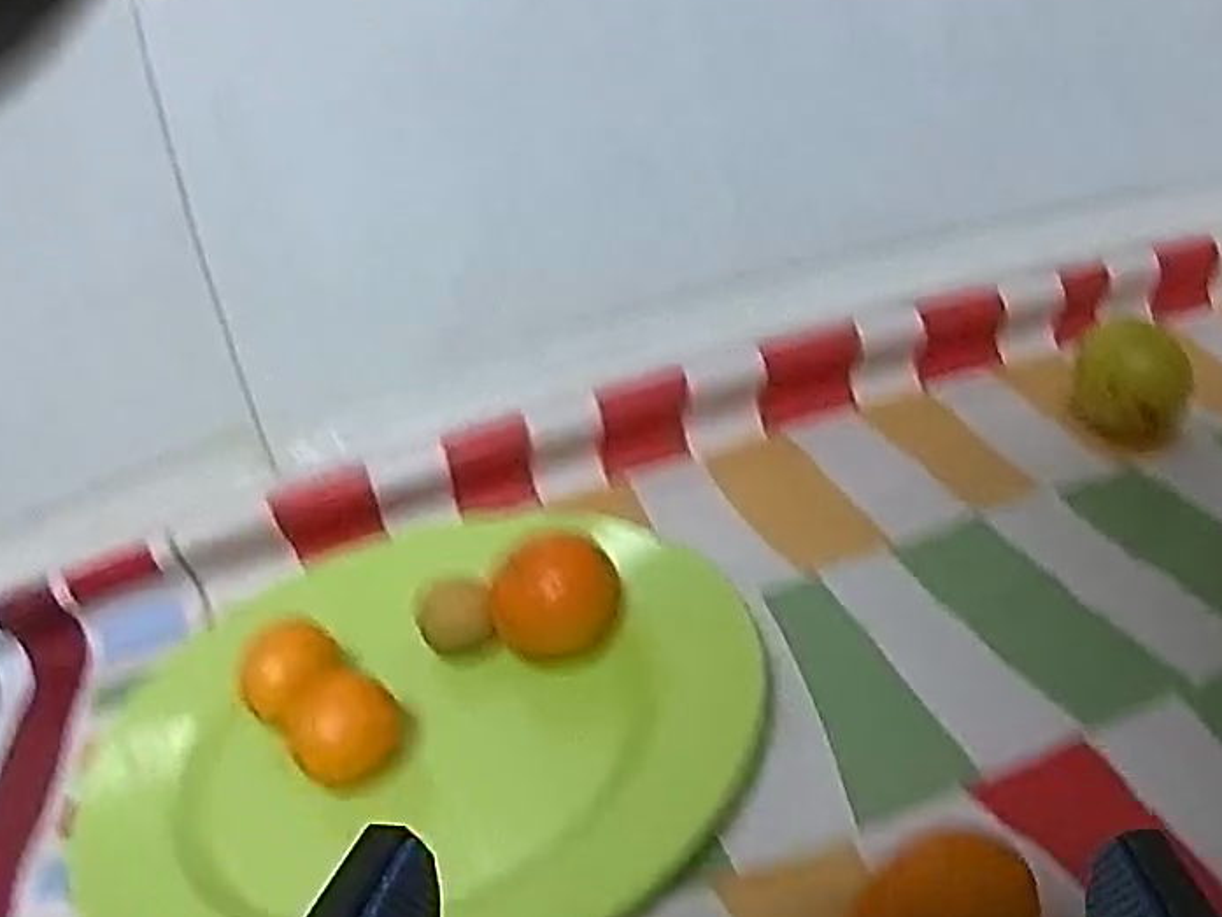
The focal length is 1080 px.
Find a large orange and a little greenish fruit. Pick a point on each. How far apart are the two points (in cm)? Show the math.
Large orange: pixel (554, 593), depth ≈ 32.4 cm
Little greenish fruit: pixel (1128, 363), depth ≈ 39.7 cm
Difference across the image ≈ 22.3 cm
Depth difference = 39.7 - 32.4 = 7.3 cm
Distance = √(difference across the image² + depth difference²) = √(22.3² + 7.3²) = 23.5 cm
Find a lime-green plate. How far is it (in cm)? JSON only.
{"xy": [563, 791], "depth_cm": 28.9}
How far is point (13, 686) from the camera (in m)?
0.384
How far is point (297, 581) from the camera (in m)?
0.379
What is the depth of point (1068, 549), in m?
0.360
